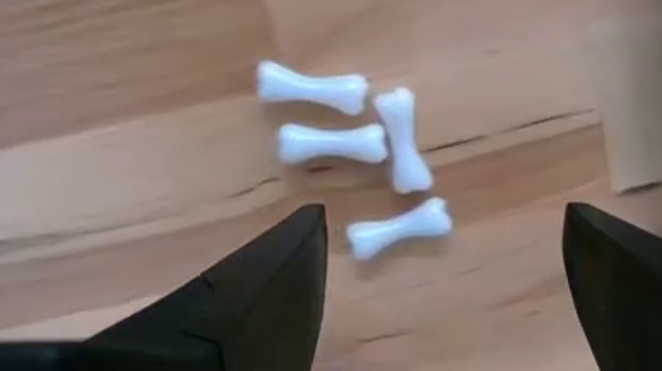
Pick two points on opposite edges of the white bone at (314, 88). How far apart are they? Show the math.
Real size ≈ 2.6 cm
Edge pixels: (258, 80), (365, 96)
Apparent size = √((365 − 258)² + (96 − 80)²) = 108 px
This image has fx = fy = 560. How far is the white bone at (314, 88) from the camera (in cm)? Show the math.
Depth = focal length × real size / apparent size = 560 × 2.6 / 108 = 13.5 cm
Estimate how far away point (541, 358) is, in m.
0.150
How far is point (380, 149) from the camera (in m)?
0.136
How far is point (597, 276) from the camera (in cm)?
8.9
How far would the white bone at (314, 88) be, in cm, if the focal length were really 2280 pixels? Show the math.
Depth = focal length × real size / apparent size = 2280 × 2.6 / 108 = 54.9 cm
